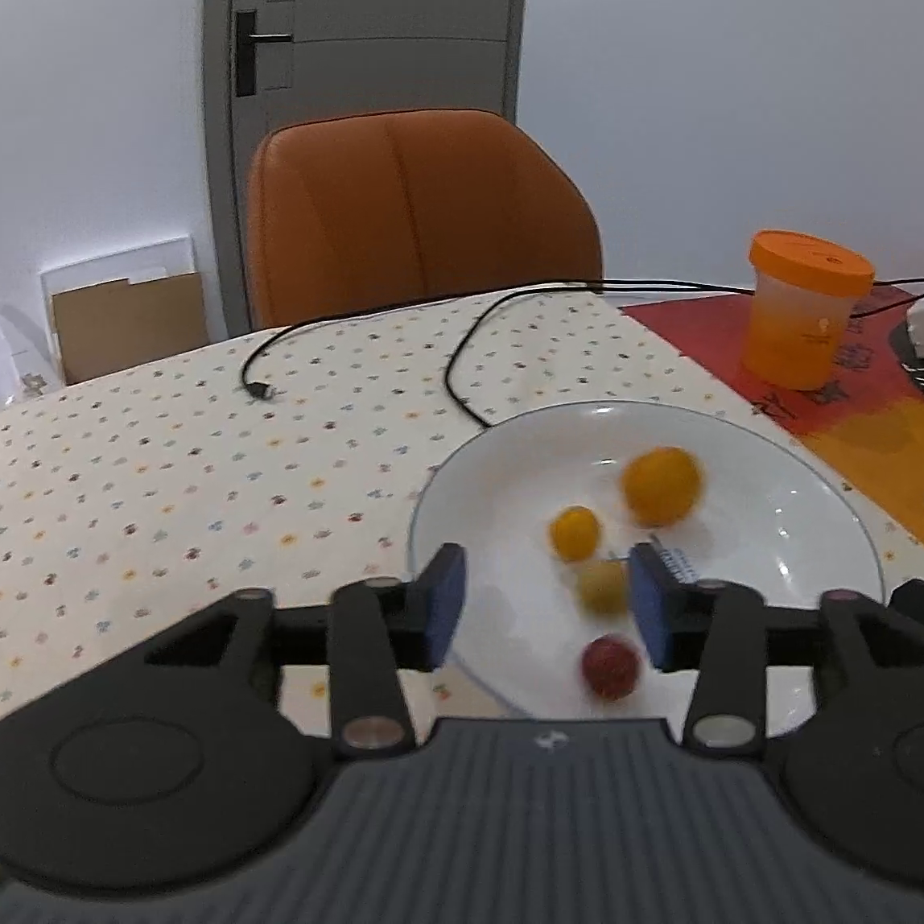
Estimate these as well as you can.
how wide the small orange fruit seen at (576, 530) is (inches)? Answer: Approximately 0.9 in
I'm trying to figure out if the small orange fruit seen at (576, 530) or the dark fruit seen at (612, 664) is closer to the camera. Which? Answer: The dark fruit
